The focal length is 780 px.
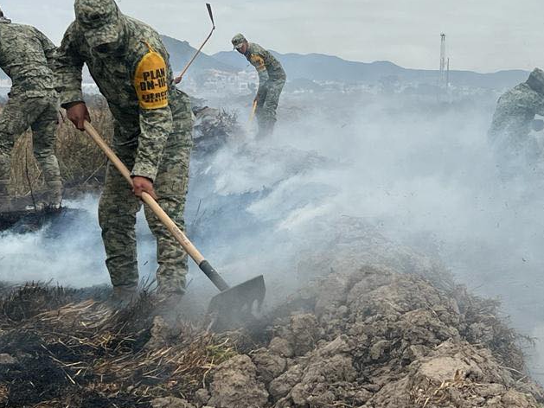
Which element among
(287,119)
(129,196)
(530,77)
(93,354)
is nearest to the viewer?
(93,354)

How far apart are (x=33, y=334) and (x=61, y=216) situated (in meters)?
3.37

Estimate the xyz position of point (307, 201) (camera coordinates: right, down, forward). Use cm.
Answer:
(40, -3, 868)

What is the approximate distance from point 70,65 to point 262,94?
8.55 metres

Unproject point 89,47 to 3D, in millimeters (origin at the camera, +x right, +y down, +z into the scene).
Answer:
(-1108, -957, 4768)

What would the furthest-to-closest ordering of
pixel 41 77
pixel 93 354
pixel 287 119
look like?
pixel 287 119 → pixel 41 77 → pixel 93 354

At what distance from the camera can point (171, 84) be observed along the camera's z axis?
5191 millimetres

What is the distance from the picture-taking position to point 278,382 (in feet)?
12.8

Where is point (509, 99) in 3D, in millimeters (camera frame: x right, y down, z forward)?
(3132, -1370, 9973)

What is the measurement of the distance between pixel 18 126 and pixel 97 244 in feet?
6.27

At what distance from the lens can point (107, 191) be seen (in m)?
5.24

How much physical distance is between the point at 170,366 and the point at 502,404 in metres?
1.73

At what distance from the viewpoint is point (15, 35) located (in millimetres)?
8141

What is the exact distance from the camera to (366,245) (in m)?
6.61

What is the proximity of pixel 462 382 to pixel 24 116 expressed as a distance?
238 inches

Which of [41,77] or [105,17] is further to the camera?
[41,77]

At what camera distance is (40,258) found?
6.56 m

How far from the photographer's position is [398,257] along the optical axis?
638 cm

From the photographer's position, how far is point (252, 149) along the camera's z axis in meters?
11.8

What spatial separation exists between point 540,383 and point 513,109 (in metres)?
5.32

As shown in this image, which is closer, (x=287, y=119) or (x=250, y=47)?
(x=250, y=47)

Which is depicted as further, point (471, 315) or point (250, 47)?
point (250, 47)

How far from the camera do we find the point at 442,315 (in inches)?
189
